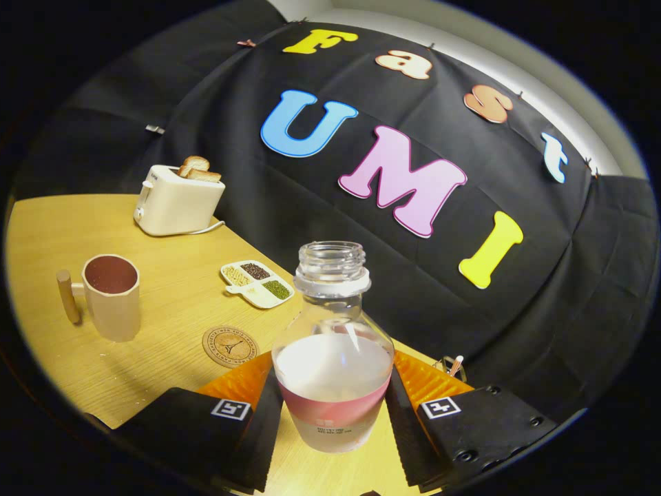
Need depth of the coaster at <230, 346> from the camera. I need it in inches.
approximately 11.4 in
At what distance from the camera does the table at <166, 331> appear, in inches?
approximately 9.8 in
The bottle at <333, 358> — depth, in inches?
approximately 3.4 in
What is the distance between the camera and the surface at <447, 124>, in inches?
approximately 23.8 in
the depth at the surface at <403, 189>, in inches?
approximately 26.0 in
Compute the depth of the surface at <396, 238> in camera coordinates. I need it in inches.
approximately 26.9 in
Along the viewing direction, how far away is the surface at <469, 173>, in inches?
approximately 24.3 in
